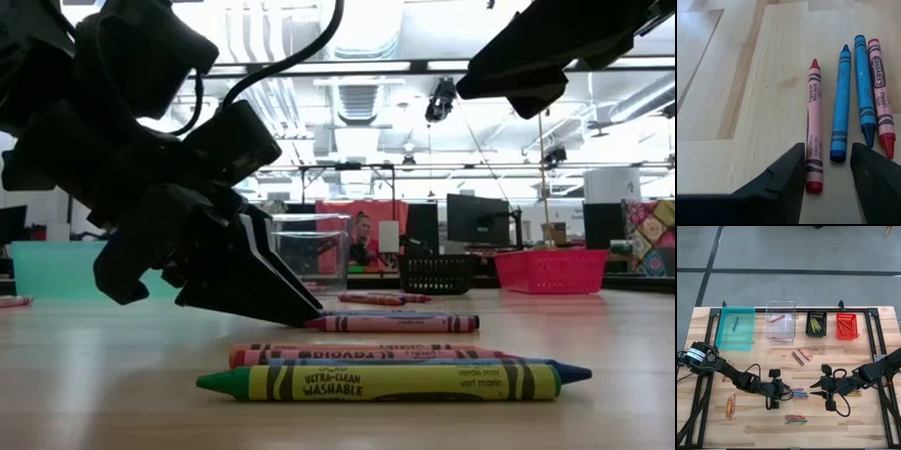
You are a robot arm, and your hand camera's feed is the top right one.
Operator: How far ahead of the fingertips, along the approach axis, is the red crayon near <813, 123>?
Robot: about 1.3 cm
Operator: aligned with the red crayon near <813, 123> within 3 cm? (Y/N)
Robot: Y
